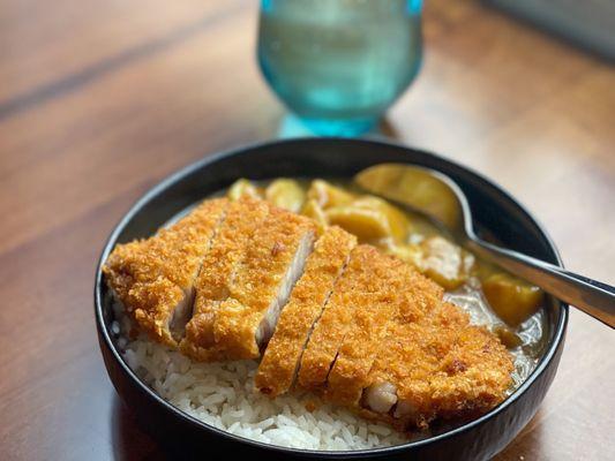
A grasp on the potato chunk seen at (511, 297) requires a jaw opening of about 2.5 cm.
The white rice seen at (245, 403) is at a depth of 49.5 cm.
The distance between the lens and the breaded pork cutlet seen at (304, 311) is 49.3 cm.
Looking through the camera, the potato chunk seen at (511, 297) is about 53.7 cm away.
